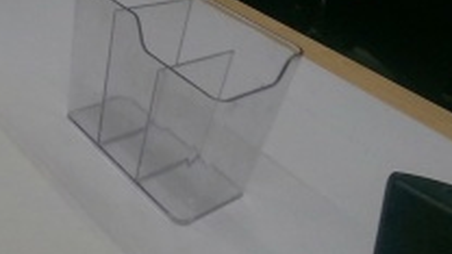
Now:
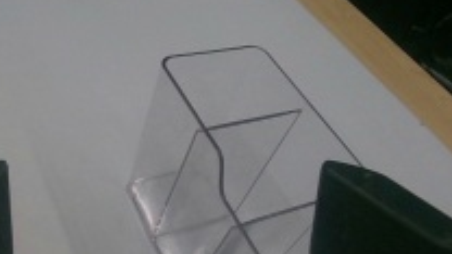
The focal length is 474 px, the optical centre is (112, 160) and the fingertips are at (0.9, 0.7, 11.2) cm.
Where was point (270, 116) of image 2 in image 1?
[172, 0]
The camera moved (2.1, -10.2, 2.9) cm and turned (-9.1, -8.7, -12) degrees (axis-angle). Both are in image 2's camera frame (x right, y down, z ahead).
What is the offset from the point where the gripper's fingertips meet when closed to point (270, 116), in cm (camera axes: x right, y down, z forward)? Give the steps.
Same point in image 1: (172, 0)
Lens distortion: small
Corrected for the turn = (172, 0) rotated by (9.1, 8.7, 12) degrees = (298, -71)
Parallax in y = -71 - 116 = -187 px
Pixels from centre = -71 - 160 = -231 px
Depth = (focal length * move down - pixels from centre * move ahead) / parallax = (474 * (-10.2) - (-231) * 2.9) / (-187) = (-4834.8 - (-669.9)) / (-187) = -4164.9 / (-187) = 22.3 cm
Right of the camera = (x - centre x) * depth / focal length = (270 - 112) * 22.3 / 474 = 7.4 cm
Down from the camera = (y - centre y) * depth / focal length = (116 - 160) * 22.3 / 474 = -2.1 cm
From the fingertips = (right, down, depth) - fingertips = (7.4, -2.1, 22.3) - (0.9, 0.7, 11.2) = (6.5, -2.8, 11.1) cm
Would closing now pinch that exact spot? no
